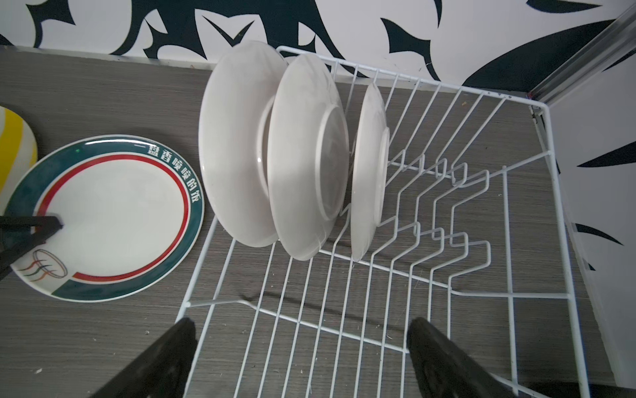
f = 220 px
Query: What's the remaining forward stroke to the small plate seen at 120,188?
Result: 235 mm
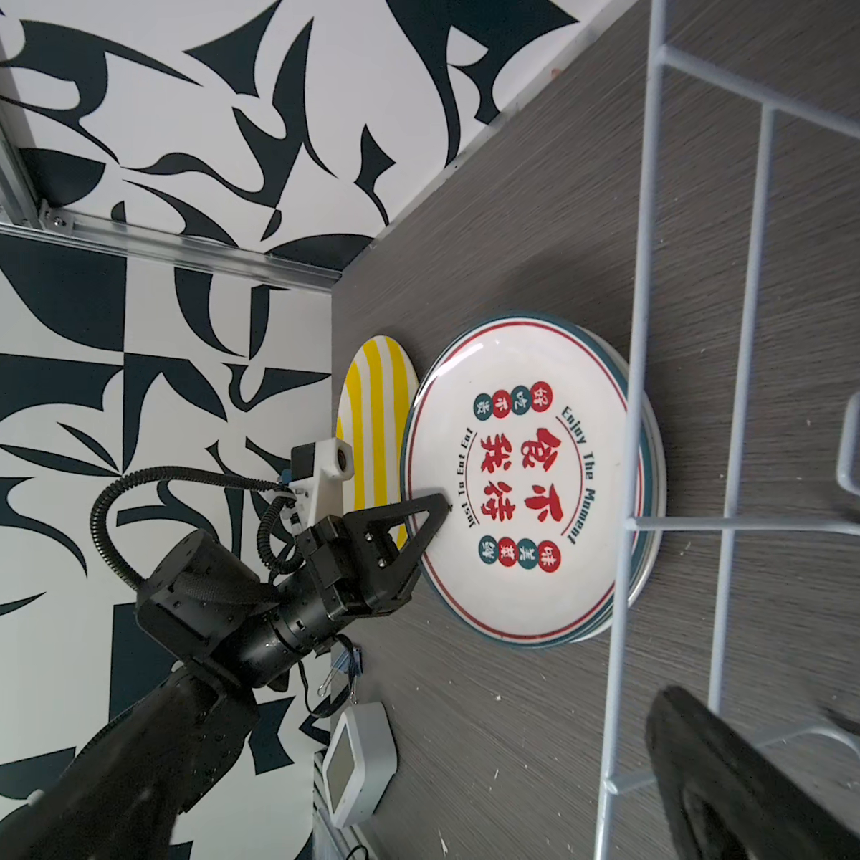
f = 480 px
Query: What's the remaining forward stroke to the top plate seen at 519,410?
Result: 237 mm
